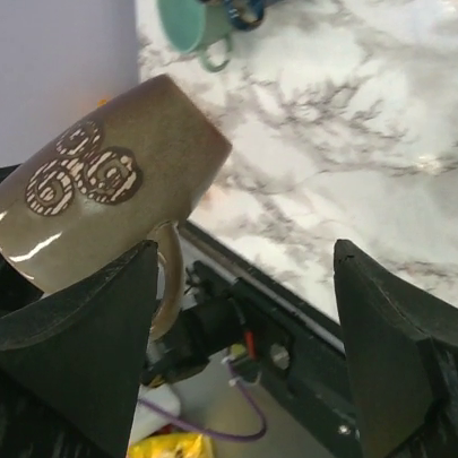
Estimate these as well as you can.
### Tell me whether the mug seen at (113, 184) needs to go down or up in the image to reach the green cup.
up

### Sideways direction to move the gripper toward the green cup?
left

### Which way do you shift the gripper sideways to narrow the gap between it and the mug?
left

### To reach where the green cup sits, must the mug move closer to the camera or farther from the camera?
farther

